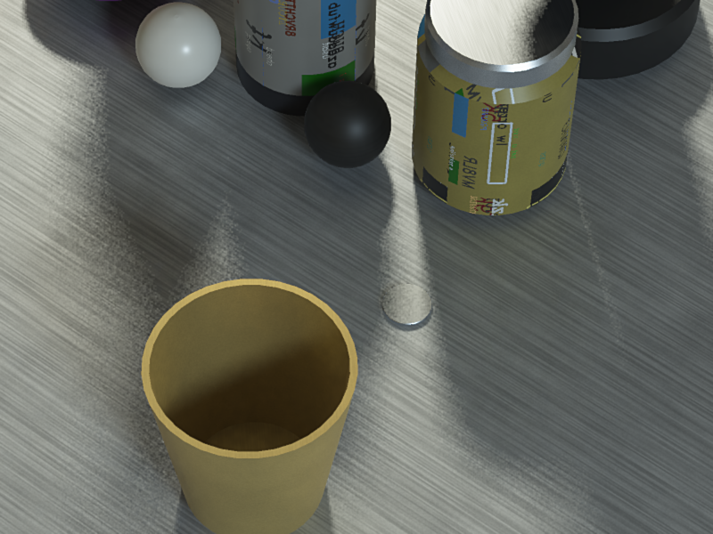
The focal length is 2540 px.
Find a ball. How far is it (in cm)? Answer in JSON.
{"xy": [348, 124], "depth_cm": 113.2}
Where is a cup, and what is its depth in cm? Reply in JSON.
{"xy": [250, 399], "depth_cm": 106.6}
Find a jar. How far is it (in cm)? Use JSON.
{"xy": [495, 101], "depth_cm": 107.7}
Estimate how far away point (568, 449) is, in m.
1.08
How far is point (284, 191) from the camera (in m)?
1.15
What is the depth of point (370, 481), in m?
1.06
